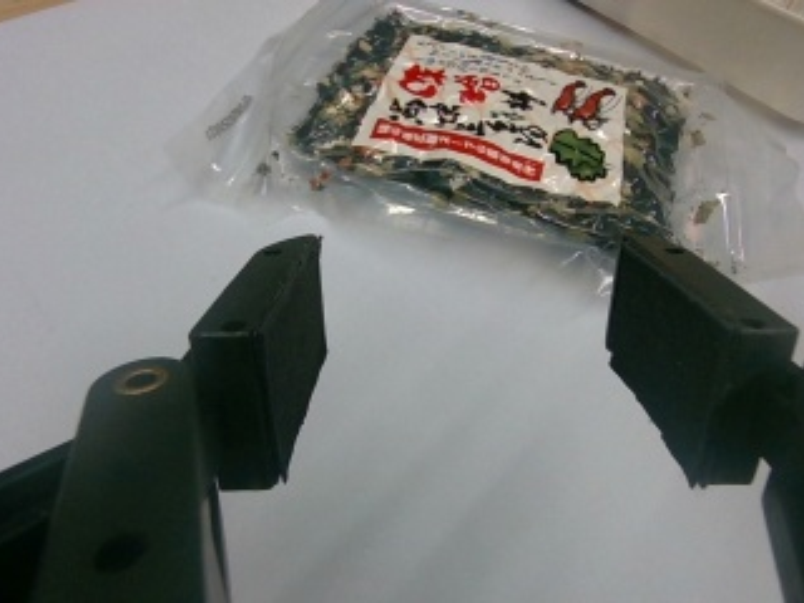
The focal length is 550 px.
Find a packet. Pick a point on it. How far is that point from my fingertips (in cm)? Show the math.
Where the fingertips would meet: at (458, 278), depth ~ 10.8 cm
Packet: at (410, 106), depth ~ 25.5 cm
Ahead = object depth - fingertip depth = 25.5 - 10.8 = 14.7 cm
Right of the fingertips ~ -1.6 cm
Down from the fingertips ~ -8.7 cm
Distance = sqrt(ahead**2 + right**2 + down**2) = sqrt(14.7**2 + (-1.6)**2 + (-8.7)**2) = 17.2 cm
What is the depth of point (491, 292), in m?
0.217
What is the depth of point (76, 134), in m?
0.244
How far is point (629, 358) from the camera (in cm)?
10.1
